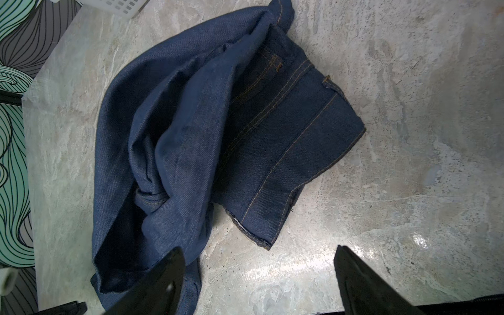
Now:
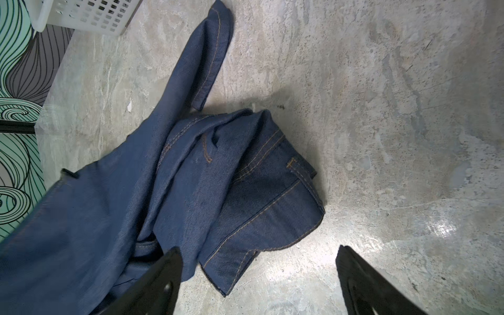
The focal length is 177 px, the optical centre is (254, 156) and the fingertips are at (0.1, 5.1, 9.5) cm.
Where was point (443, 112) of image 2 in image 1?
[423, 122]
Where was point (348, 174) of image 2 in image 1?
[340, 169]
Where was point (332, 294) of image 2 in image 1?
[316, 277]
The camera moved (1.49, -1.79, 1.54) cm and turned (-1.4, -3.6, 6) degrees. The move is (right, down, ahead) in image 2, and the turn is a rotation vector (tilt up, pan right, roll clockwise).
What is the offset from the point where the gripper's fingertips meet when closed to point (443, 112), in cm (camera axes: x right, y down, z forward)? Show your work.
In image 1: (423, 122)
Lens distortion: small
Without the rotation = (423, 122) rotated by (1.4, 3.6, -6) degrees = (442, 96)
Parallax in y = 96 − 112 = -16 px
Pixels from centre = 96 − 156 = -60 px
Depth = (focal length × move down − pixels from centre × move ahead) / parallax = (177 × (-1.79) − (-60) × 1.54) / (-16) = (-316.83 − (-92.4)) / (-16) = -224.43 / (-16) = 14.0 cm
Right of the camera ≈ 15.1 cm
Down from the camera ≈ -3.3 cm
From the fingertips = (right, down, depth) − fingertips = (15.1, -3.3, 14.0) − (0.1, 5.1, 9.5) = (15.0, -8.4, 4.5) cm
Is that point where the fingertips would close? no
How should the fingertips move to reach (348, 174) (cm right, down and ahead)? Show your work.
In image 1: (340, 169)
Lens distortion: small
Without the rotation = (340, 169) rotated by (1.4, 3.6, -6) degrees = (355, 155)
Parallax in y = 155 − 174 = -19 px
Pixels from centre = 155 − 156 = -1 px
Depth = (focal length × move down − pixels from centre × move ahead) / parallax = (177 × (-1.79) − (-1) × 1.54) / (-19) = (-316.83 − (-1.54)) / (-19) = -315.29 / (-19) = 16.6 cm
Right of the camera = (x − centre x) × depth / focal length = (348 − 254) × 16.6 / 177 = 8.8 cm
Down from the camera = (y − centre y) × depth / focal length = (174 − 156) × 16.6 / 177 = 1.7 cm
From the fingertips = (right, down, depth) − fingertips = (8.8, 1.7, 16.6) − (0.1, 5.1, 9.5) = (8.7, -3.4, 7.1) cm
Is that point where the fingertips would close? no
